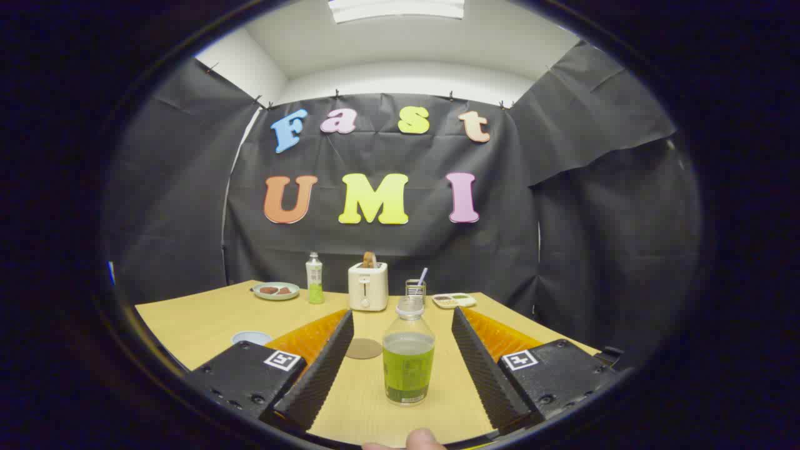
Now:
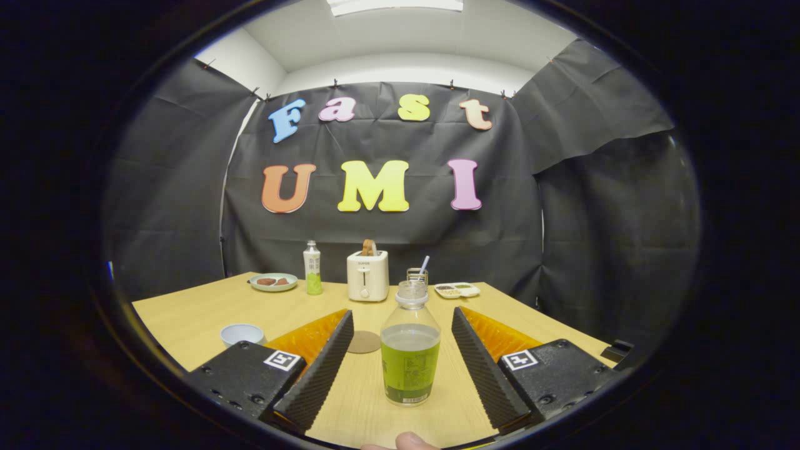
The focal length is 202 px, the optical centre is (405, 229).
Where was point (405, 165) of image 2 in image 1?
[404, 178]
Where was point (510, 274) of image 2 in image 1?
[507, 284]
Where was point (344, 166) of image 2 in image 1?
[345, 178]
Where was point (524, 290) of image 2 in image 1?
[520, 299]
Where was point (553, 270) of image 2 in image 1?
[549, 280]
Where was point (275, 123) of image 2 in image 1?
[277, 133]
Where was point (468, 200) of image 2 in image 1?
[466, 213]
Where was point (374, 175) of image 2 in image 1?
[374, 188]
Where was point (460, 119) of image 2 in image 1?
[459, 131]
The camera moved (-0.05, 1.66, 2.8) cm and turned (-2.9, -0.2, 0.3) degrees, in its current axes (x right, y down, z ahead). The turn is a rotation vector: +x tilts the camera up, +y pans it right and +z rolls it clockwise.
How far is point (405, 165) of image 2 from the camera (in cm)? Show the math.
In image 1: (404, 178)
Lens distortion: too large to triangulate
Depth ≈ 93.6 cm
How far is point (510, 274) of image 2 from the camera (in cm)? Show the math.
In image 1: (507, 284)
Lens distortion: too large to triangulate
Depth ≈ 89.6 cm
